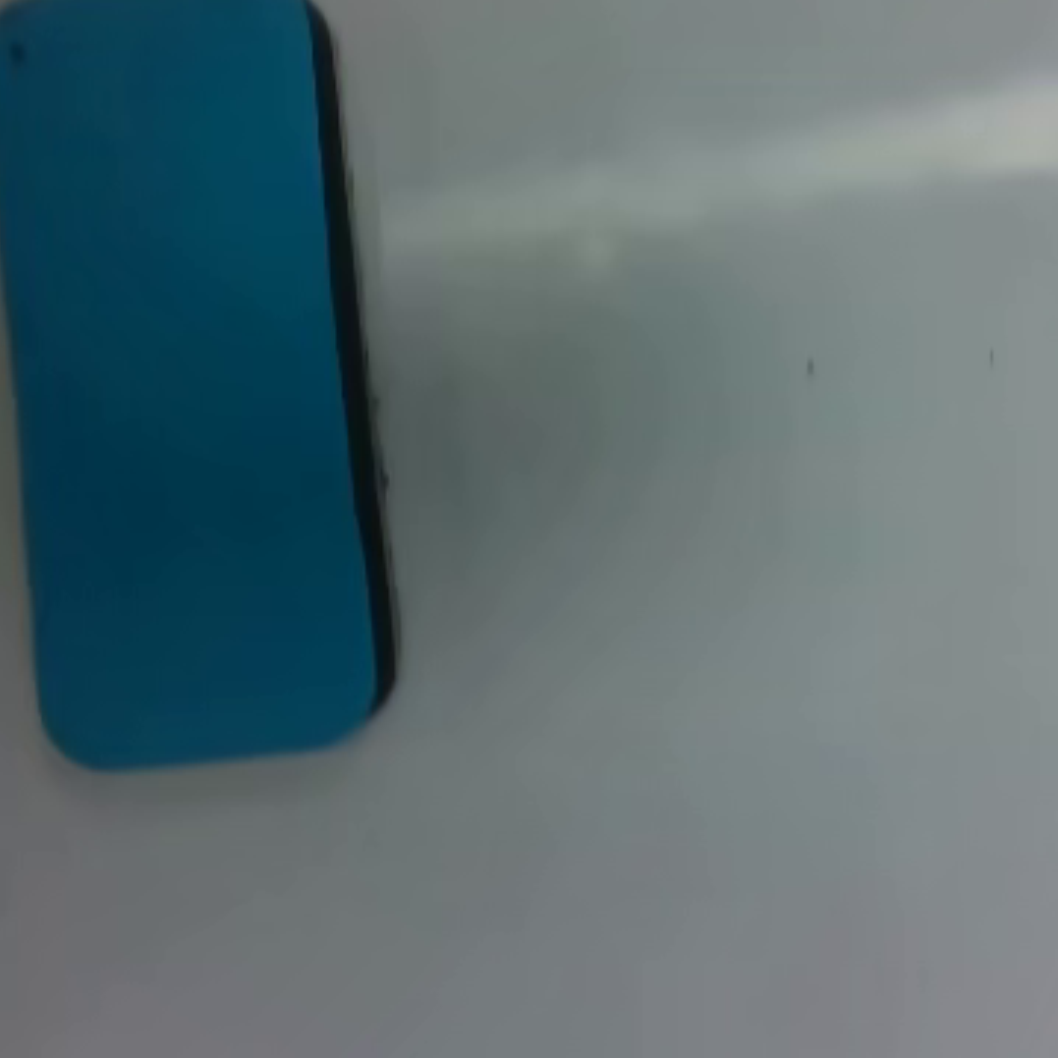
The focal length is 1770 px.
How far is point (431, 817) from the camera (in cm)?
25.5
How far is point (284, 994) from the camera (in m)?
0.257
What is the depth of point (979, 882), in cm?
24.5
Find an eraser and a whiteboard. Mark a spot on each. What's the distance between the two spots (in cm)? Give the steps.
Eraser: at (193, 366), depth ≈ 25.8 cm
Whiteboard: at (646, 885), depth ≈ 25.1 cm
Difference across the image ≈ 9.8 cm
Depth difference = 25.8 − 25.1 = 0.7 cm
Straight-line distance = √(difference across the image² + depth difference²) = √(9.8² + 0.7²) = 9.8 cm
